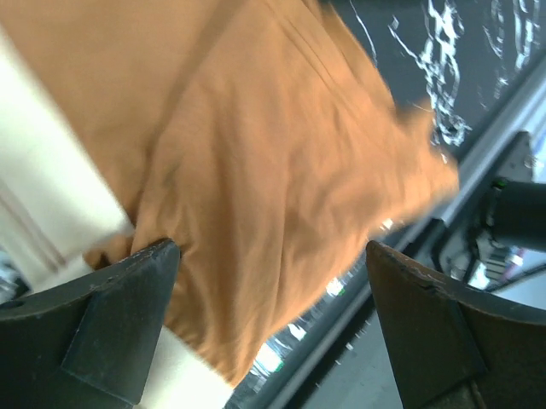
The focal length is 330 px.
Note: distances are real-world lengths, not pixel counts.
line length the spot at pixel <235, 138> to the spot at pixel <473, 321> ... 12.0 cm
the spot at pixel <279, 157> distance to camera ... 17.4 cm
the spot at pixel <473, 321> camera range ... 7.0 cm
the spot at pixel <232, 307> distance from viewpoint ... 16.0 cm
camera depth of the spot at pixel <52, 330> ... 6.9 cm
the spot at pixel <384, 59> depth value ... 22.1 cm
